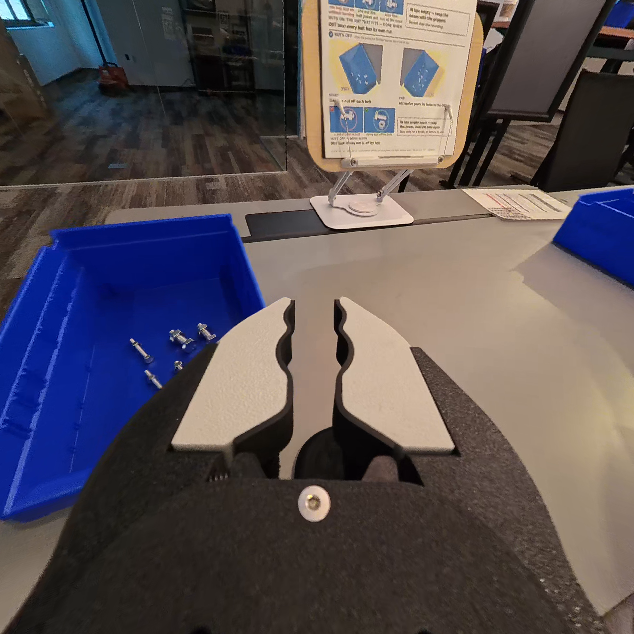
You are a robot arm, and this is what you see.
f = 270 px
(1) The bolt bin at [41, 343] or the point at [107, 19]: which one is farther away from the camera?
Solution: the point at [107, 19]
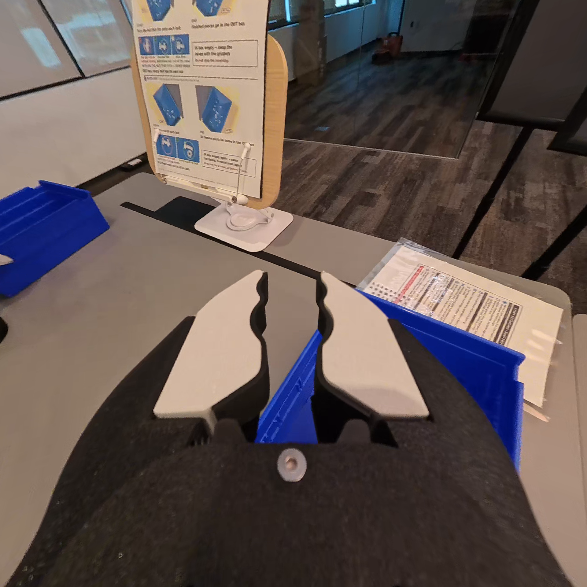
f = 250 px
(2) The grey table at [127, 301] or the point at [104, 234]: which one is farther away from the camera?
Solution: the point at [104, 234]
